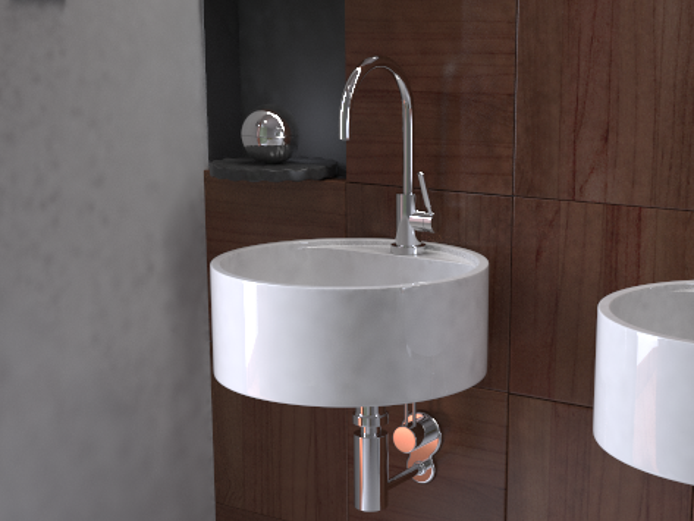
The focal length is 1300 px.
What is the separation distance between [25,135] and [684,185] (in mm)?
993

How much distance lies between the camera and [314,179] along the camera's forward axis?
86.5 inches

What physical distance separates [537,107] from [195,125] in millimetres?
671

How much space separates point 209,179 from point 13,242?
0.44m

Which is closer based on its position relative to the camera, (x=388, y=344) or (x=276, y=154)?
(x=388, y=344)

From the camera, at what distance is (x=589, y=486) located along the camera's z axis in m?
2.01

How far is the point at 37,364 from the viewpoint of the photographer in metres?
2.09

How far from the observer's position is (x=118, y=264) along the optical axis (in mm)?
2217

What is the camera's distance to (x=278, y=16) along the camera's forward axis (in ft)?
7.76

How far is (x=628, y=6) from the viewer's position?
1.86m

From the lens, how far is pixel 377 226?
7.11 ft

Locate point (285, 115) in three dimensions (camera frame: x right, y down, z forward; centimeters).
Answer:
(-10, -24, 222)

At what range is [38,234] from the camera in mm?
2070

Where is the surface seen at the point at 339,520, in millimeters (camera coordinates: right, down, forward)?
(-13, 465, 2313)

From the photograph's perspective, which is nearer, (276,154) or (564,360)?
(564,360)

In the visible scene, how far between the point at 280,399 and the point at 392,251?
0.38 meters

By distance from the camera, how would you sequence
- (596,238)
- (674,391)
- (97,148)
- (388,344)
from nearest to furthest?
(674,391) < (388,344) < (596,238) < (97,148)

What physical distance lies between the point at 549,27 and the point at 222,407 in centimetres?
96

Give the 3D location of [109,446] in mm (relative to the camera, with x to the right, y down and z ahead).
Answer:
(-406, 320, 2240)

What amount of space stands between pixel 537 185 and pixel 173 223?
69cm

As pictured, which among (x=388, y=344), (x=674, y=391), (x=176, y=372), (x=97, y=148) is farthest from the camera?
(x=176, y=372)

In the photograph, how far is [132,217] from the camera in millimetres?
2236

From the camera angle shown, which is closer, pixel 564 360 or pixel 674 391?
pixel 674 391
